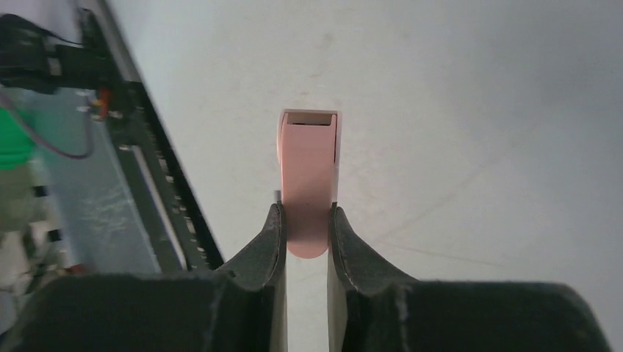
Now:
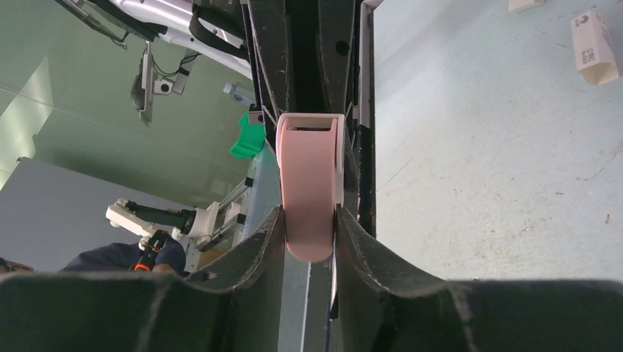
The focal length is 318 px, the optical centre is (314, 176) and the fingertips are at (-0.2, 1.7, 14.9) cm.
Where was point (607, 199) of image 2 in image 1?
[334, 85]
